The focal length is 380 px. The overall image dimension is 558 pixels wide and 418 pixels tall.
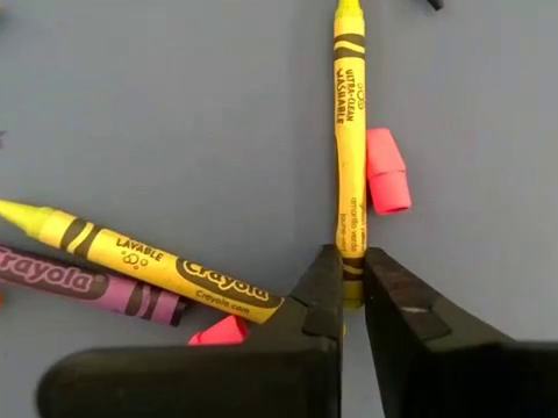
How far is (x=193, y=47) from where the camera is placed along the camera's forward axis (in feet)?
0.32

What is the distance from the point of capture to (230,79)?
9.9 centimetres

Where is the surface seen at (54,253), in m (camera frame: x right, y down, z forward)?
(-0.055, 0.011, 0.098)

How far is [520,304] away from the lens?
11.5 centimetres

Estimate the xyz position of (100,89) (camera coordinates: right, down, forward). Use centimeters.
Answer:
(-4.3, -2.9, 9.5)

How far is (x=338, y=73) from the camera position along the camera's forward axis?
98 mm

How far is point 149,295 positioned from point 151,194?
0.03 meters

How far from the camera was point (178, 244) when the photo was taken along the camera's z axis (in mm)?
100

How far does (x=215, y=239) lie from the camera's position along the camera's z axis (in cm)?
10.1

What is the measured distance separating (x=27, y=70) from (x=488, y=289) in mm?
138

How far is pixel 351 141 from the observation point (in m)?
0.10

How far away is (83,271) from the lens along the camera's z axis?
0.306 ft

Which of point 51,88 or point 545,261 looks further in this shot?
point 545,261

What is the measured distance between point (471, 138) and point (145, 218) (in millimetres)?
95

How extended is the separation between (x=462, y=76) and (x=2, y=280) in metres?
0.13

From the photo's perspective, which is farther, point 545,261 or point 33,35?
point 545,261

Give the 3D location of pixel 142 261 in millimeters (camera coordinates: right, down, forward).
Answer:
(-33, 13, 96)

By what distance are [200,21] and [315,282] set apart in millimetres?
71

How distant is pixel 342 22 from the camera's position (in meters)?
0.10

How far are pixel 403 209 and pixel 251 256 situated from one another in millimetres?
45
